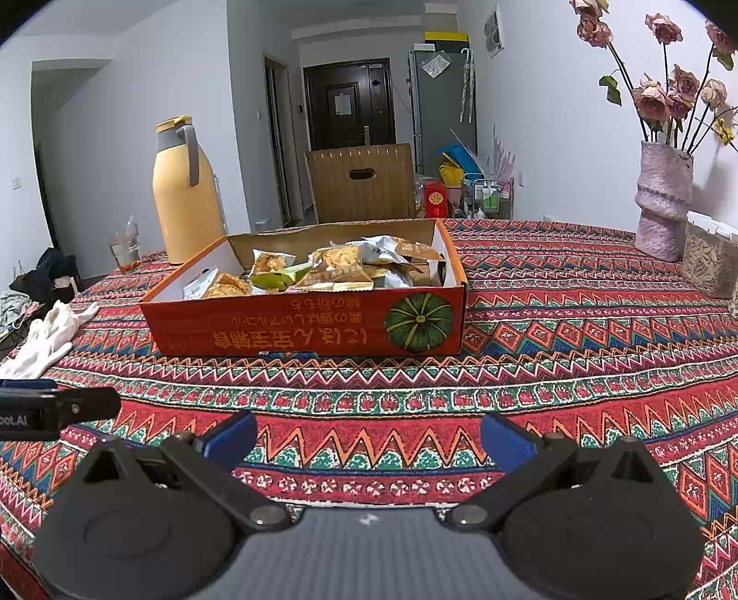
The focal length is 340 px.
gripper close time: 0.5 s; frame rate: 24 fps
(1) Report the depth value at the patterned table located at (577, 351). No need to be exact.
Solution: 292 mm
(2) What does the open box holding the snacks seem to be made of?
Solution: Printed cardboard
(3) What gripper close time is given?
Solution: The gripper close time is given as 0.5 s.
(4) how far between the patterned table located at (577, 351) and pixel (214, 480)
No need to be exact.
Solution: 327 mm
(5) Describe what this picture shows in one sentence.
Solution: A robot gripper faces a table with a colourful patterned cloth, on which sit an open box of packaged snacks, a yellow jug and a vase of flowers, with a white-walled room behind.
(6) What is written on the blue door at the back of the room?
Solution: The door at the back isn't blue; it is dark, nearly black, with a pale sheet of paper on it.
